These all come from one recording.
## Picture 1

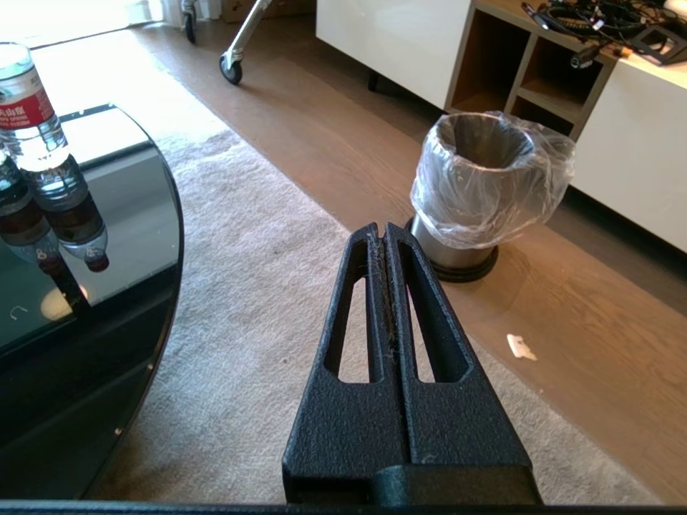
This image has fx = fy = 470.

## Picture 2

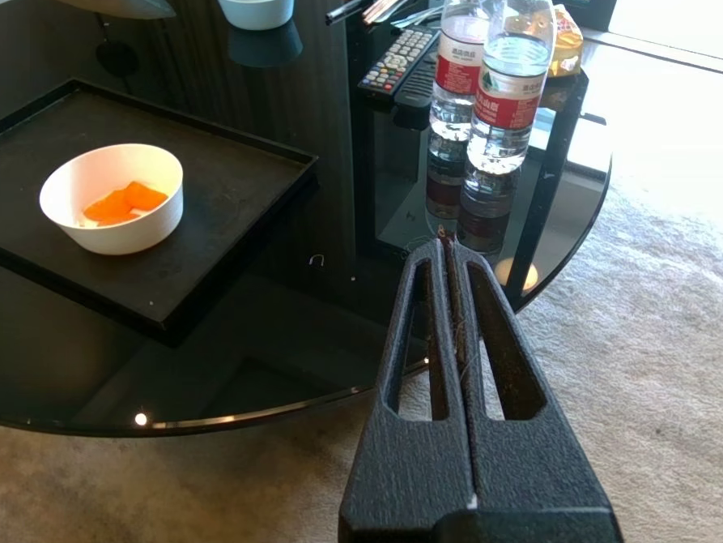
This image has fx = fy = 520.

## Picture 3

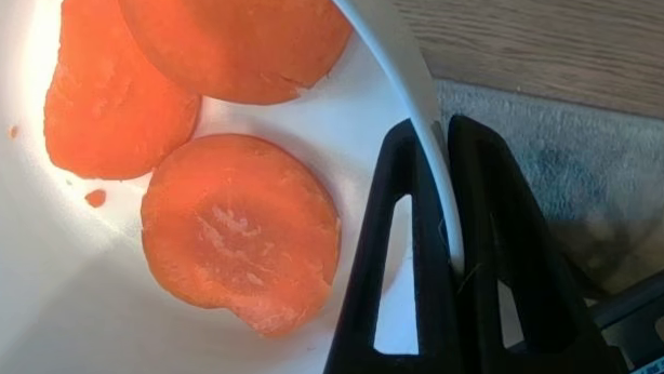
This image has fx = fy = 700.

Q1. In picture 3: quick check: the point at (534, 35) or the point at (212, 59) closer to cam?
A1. The point at (212, 59).

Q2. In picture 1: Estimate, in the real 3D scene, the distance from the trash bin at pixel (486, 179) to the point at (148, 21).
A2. 173.1 cm.

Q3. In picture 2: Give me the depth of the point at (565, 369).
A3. 88.9 cm.

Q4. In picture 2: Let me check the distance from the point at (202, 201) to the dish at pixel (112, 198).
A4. 8.8 cm.

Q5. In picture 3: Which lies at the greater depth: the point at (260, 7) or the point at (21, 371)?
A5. The point at (21, 371).

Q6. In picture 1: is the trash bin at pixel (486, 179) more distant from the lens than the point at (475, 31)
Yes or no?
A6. No.

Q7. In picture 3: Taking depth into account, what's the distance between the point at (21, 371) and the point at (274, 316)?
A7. 5.3 cm.

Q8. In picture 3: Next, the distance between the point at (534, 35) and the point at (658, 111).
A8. 16.3 cm.

